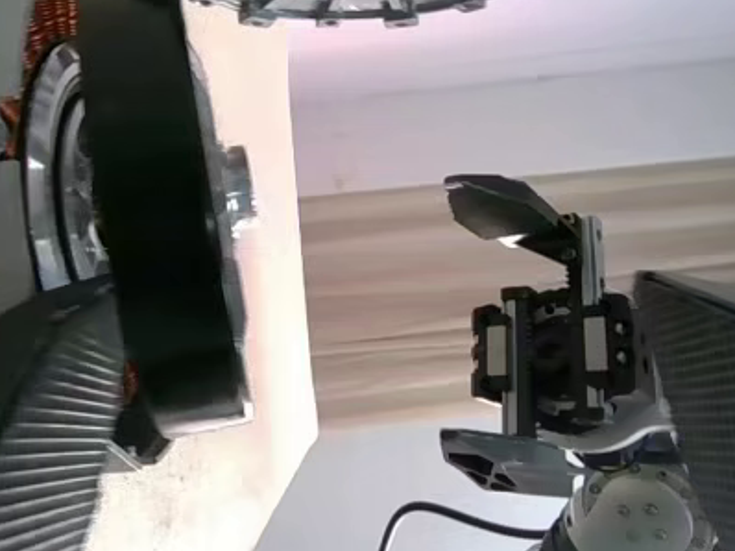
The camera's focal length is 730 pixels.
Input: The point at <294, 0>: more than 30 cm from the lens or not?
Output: no
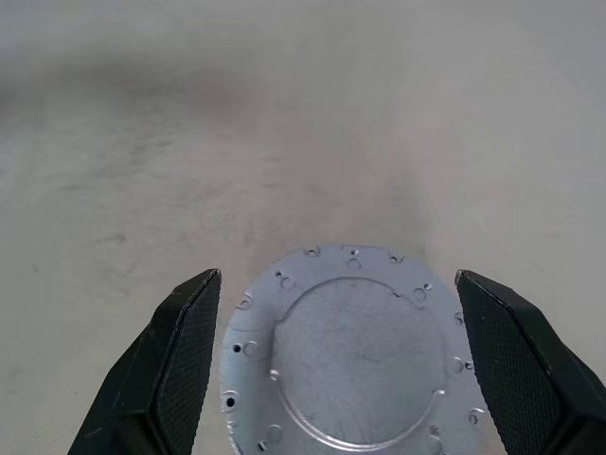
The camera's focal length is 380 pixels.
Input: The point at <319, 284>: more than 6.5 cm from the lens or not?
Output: yes
